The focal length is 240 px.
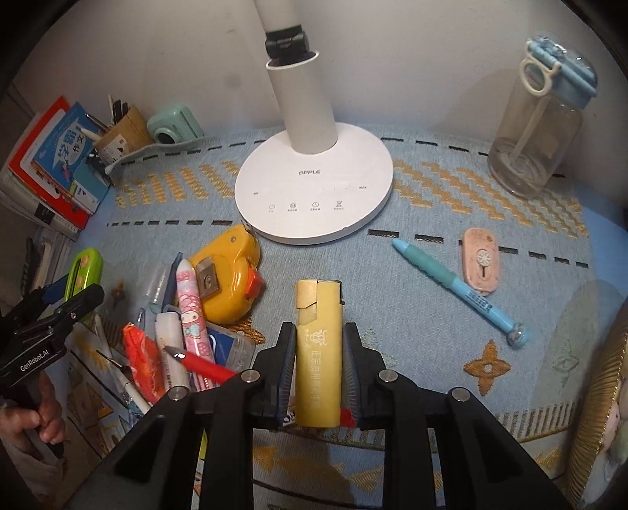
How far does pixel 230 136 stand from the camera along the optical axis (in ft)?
0.96

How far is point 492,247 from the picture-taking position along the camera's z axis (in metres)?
0.16

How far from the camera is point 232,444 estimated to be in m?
0.05

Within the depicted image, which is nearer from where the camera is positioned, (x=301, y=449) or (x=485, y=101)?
(x=301, y=449)

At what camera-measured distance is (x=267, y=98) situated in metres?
0.24

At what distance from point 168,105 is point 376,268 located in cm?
36.6

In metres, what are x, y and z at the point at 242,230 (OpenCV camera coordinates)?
(-0.061, -0.030, 0.183)

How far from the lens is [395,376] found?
0.245 feet

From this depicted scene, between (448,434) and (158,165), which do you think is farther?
(158,165)

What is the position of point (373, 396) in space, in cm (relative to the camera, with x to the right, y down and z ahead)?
(1.8, 4.2, 7.1)

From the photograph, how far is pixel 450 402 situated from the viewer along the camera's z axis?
0.198ft

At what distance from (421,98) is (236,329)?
0.30 meters

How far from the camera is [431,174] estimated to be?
8.33 inches

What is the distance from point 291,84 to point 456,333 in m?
0.23

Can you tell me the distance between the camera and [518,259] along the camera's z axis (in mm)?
164

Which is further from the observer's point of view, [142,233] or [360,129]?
[142,233]

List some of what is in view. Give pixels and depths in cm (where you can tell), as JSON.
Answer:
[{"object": "pink cutter", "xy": [481, 261], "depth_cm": 16.2}, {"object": "blue pen", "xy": [459, 290], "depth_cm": 15.9}, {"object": "clear water bottle", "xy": [534, 137]}, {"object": "upright yellow lighter", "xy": [318, 353], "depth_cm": 11.3}]

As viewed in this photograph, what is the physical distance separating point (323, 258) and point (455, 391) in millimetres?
149
